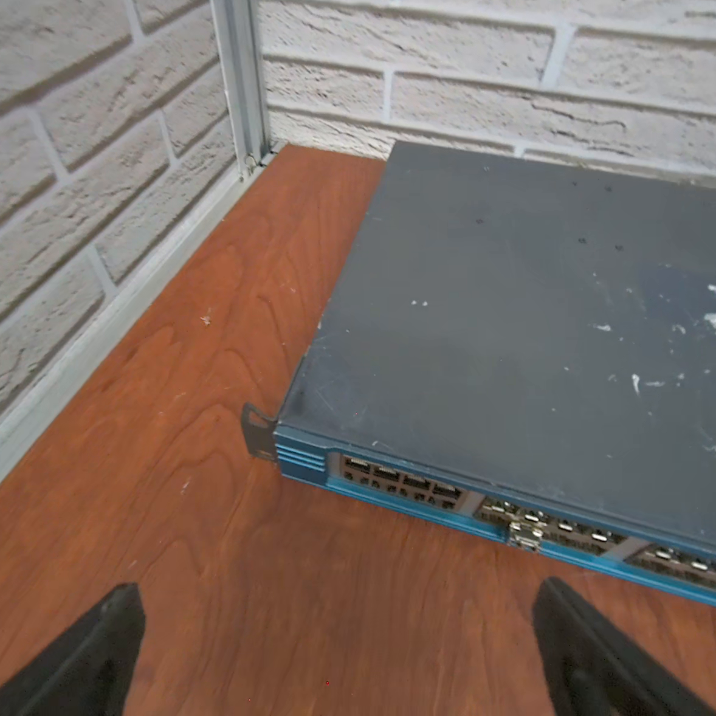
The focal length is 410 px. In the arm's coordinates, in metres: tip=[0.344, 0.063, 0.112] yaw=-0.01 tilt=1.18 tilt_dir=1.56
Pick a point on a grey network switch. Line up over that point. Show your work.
Grey network switch: at (620, 340)
Going straight down, the gripper lands at: (339, 660)
Gap right in the image ≈ 0.153 m
Gap up in the image ≈ 0.131 m
Image right, in the arm's axes = (cos(yaw), sin(yaw)) = (cos(-0.01), sin(-0.01)) = (1.000, -0.010)
Image up, in the arm's axes = (-sin(yaw), cos(yaw)) = (0.010, 1.000)
Move = gap right × image right + gap up × image up = 0.153 × (1.000, -0.010) + 0.131 × (0.010, 1.000) = (0.154, 0.129) m
Goal = tip + move = (0.344, 0.063) + (0.154, 0.129) = (0.498, 0.192) m
Distance to move = √(0.154² + 0.129²) = 0.201 m
Lined up before the move (within 0.02 m)? 0.201 ≥ 0.02, so no
